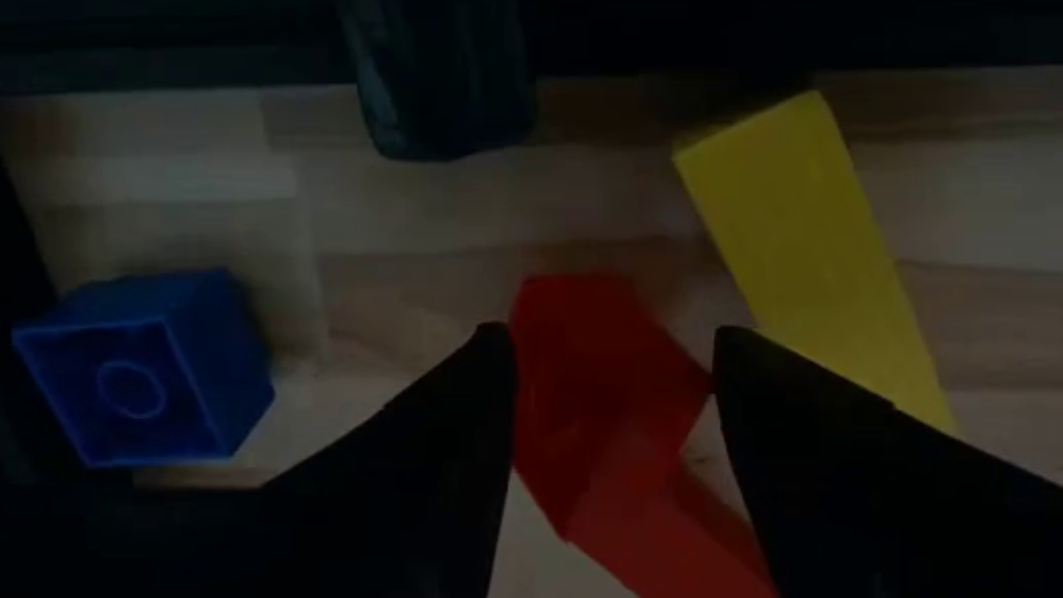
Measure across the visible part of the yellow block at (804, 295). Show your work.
True span: about 2.3 cm
Edge pixels: (753, 317), (892, 258)
Span in the image = sqrt((892 - 753)^2 + (317 - 258)^2) = 151 px
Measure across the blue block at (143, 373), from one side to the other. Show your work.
True span: about 3.7 cm
Edge pixels: (134, 275), (153, 466)
Span in the image = sqrt((153 - 134)^2 + (466 - 275)^2) = 192 px
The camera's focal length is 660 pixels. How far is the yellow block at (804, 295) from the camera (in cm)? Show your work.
Distance from the camera = focal length * true span / span in the image = 660 * 2.3 / 151 = 10.1 cm
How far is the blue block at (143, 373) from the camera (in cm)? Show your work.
Distance from the camera = focal length * true span / span in the image = 660 * 3.7 / 192 = 12.7 cm
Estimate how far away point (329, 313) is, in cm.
13.5
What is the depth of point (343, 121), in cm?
11.8
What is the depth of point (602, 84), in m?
0.11
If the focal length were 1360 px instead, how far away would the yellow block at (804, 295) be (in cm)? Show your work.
Distance from the camera = focal length * true span / span in the image = 1360 * 2.3 / 151 = 20.7 cm
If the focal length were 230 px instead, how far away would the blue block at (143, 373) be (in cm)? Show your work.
Distance from the camera = focal length * true span / span in the image = 230 * 3.7 / 192 = 4.4 cm
